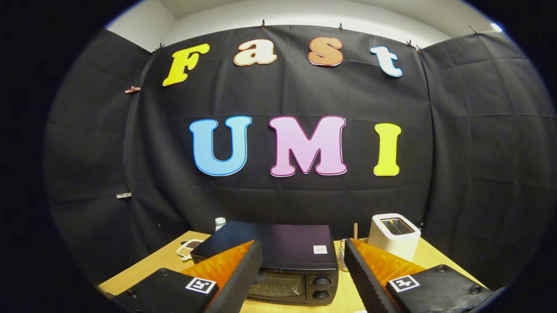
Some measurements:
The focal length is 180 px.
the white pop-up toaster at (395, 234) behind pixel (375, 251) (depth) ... 300 millimetres
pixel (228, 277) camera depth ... 82 millimetres
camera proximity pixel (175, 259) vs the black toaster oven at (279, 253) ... the black toaster oven at (279, 253)
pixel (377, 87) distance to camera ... 835 millimetres
